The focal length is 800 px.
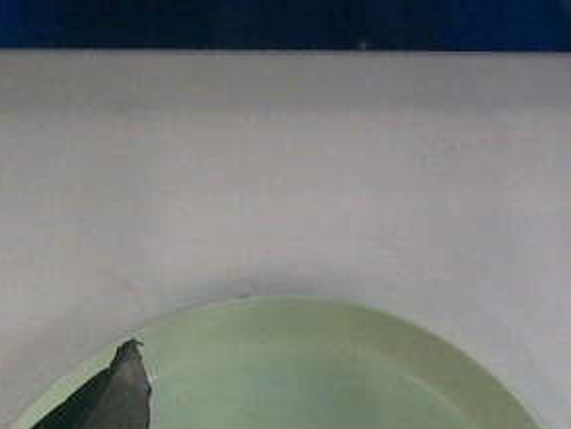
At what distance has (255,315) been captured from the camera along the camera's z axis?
0.252m

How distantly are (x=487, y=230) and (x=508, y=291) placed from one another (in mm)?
26

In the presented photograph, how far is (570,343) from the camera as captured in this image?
0.271 meters

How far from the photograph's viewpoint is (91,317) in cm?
26.6

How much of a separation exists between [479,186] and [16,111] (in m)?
0.173

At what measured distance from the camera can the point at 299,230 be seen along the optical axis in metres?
0.287

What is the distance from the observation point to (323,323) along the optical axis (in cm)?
25.3

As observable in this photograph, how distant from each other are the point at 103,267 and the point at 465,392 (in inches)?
4.93

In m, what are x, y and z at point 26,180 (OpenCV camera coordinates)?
(-0.088, -0.012, 0.291)

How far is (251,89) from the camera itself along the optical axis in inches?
12.53

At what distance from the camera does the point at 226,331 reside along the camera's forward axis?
25.2 centimetres

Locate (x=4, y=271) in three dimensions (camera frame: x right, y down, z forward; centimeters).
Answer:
(-8.9, 1.9, 27.3)

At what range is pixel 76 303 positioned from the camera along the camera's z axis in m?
0.268

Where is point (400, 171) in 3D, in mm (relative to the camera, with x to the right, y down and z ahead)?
(44, -17, 303)

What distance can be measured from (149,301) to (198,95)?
87 millimetres

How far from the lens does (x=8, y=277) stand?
27.2 centimetres
